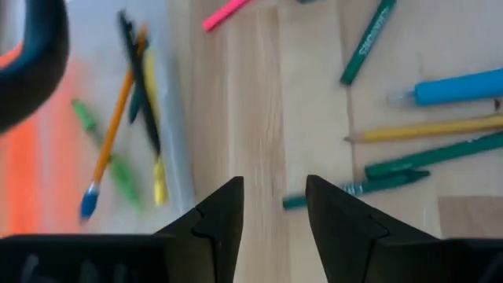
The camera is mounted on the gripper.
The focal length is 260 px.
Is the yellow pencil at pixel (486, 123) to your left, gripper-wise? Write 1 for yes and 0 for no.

0

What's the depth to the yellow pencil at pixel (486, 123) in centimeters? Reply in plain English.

Maybe 13.4 cm.

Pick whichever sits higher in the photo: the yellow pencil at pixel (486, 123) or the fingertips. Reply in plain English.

The yellow pencil at pixel (486, 123) is higher in the photo.

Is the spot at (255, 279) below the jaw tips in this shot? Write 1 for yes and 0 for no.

1.

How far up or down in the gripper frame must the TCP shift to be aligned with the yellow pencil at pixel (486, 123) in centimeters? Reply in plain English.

Estimate: 2.0 cm up.

